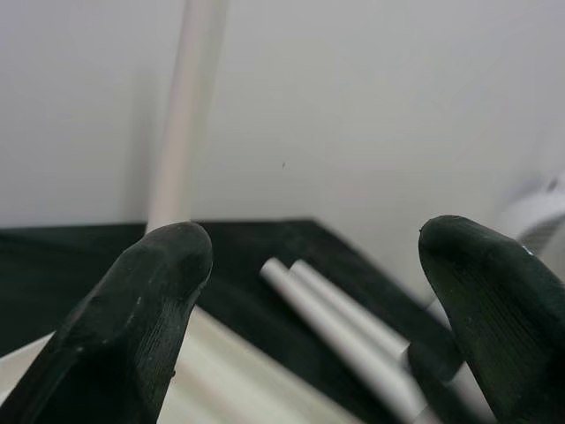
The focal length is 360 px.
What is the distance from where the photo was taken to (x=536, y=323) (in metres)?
0.061

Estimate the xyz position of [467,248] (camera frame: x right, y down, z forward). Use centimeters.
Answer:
(4.1, 0.9, 8.0)

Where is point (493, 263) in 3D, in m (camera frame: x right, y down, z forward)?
(0.042, 0.011, 0.072)

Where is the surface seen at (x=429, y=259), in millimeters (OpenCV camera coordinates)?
(38, 13, 95)

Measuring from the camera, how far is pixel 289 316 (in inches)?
17.84

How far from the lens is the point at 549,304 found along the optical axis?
0.062m

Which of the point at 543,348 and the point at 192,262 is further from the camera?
the point at 192,262

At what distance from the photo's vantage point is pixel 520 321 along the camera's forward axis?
2.52 inches

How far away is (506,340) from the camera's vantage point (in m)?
0.068

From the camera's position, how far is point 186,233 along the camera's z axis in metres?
0.088

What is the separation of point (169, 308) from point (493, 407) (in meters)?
0.067

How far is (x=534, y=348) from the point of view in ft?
0.205

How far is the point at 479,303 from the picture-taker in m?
0.074

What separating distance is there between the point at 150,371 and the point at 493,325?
0.068 m

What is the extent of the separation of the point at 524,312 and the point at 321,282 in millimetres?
443

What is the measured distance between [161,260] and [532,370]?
0.071 m

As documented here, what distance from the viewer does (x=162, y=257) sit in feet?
0.230

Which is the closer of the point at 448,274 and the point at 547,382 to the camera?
the point at 547,382

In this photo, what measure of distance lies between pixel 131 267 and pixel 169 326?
1.5 centimetres

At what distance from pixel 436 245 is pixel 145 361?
0.073m

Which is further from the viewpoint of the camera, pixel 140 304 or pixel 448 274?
pixel 448 274
